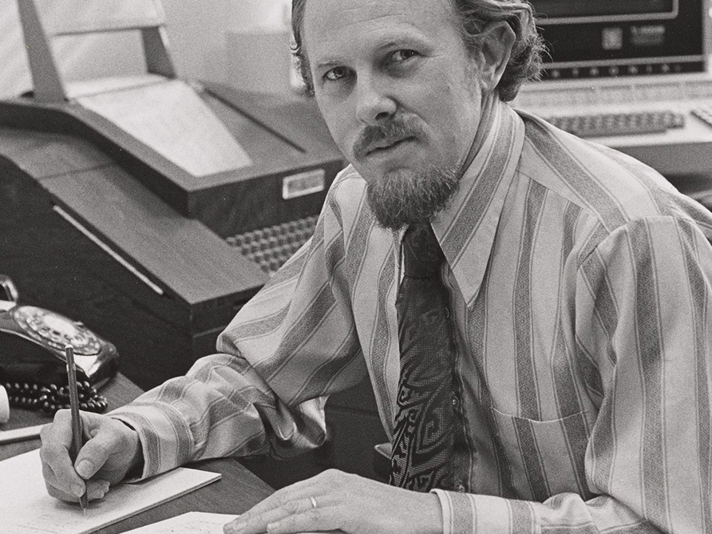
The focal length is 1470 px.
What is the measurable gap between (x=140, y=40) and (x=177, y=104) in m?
0.44

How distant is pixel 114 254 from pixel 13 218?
19cm

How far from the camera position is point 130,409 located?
134 cm

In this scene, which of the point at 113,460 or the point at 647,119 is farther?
the point at 647,119

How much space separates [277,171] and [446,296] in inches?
34.8

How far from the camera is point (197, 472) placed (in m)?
1.34

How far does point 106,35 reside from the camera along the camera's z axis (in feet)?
8.59

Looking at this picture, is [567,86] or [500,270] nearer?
[500,270]

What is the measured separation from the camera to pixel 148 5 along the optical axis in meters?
2.42

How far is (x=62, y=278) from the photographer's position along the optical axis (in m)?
1.94

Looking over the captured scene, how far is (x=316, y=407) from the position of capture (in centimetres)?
152

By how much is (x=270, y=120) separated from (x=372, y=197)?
1072 millimetres

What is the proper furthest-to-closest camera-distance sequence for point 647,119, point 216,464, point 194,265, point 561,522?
point 647,119 > point 194,265 > point 216,464 > point 561,522

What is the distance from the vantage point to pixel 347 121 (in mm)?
1266

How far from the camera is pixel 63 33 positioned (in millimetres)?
2250

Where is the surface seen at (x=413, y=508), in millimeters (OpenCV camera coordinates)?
(42, 179, 1100)

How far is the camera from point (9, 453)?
140 cm

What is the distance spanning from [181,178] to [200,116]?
11.9 inches

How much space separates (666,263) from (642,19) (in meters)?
1.67

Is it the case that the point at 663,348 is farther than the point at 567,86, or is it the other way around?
the point at 567,86

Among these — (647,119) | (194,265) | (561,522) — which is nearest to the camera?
(561,522)

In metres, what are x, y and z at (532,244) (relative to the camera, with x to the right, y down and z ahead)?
(0.15, -0.02, 1.26)

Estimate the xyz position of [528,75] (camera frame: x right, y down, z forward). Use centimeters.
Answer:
(16, -18, 139)
